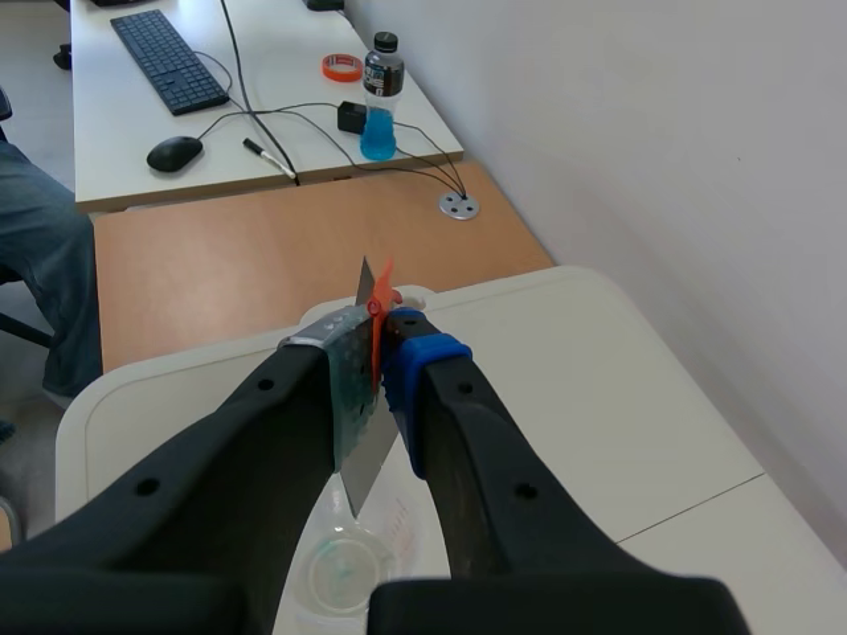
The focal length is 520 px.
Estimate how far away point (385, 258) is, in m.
0.84
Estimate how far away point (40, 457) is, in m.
1.24
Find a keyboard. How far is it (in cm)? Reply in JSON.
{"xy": [176, 62], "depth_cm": 105.9}
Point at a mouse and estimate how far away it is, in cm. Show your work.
Position in the image: (174, 155)
Edges: (150, 166), (200, 141)
Size in pixels = √((200 - 150)² + (166 - 141)²) = 56 px
Actual size ≈ 9.6 cm
Distance from the camera = focal length × actual size / size in pixels = 520 × 9.6 / 56 = 89.1 cm
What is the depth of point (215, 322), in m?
0.72
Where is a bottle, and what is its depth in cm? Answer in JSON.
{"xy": [380, 99], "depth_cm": 90.2}
